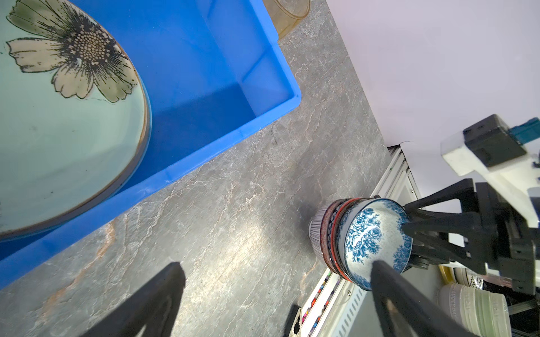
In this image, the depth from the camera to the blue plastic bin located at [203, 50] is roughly 27.9 cm.
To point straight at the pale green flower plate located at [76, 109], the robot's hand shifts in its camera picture up.
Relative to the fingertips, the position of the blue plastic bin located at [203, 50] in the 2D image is higher.
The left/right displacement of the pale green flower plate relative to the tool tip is 17.8 cm to the left.
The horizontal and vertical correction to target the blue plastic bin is 9.9 cm to the left and 10.3 cm up.
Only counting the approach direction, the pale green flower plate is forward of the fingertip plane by 11.7 cm.
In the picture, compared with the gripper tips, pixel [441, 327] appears lower.
